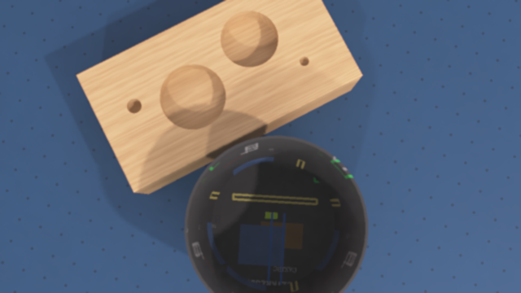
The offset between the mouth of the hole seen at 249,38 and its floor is 1.2 cm.
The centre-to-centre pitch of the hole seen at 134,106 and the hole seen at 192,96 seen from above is 2.9 cm.
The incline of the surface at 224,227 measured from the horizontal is 0 degrees.
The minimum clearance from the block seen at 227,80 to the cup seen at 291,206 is 0.7 cm.
